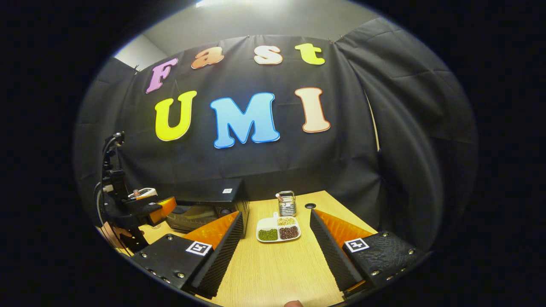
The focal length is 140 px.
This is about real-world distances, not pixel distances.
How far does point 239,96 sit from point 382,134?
0.935 m

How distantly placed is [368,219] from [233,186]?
3.190 feet

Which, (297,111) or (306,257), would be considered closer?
(306,257)

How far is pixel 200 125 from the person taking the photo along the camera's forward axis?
2.256 ft

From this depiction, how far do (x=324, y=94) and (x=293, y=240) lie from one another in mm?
888

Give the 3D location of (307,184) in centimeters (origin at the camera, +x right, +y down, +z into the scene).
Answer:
(19.5, 18.8, 77.2)

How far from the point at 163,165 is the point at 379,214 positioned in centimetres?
158.6

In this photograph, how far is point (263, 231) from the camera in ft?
1.466

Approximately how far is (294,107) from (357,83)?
0.577 meters

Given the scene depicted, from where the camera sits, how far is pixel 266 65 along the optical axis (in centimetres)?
69.5

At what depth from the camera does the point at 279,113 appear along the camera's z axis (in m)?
0.726

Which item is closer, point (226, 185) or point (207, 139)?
point (226, 185)

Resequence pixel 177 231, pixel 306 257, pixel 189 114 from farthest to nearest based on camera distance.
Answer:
pixel 189 114, pixel 177 231, pixel 306 257

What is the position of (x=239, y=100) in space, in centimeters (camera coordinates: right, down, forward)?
(-19.6, -35.8, 69.8)

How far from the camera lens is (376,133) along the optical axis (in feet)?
2.415

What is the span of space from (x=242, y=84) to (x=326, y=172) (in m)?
0.778

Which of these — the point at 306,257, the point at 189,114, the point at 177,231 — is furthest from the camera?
the point at 189,114

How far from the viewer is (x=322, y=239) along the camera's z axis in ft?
0.308

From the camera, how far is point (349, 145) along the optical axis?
0.756 metres

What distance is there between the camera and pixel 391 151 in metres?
0.621

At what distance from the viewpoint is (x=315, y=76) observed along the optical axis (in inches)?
28.74

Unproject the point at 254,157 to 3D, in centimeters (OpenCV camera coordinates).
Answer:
(-10.6, 0.5, 73.3)
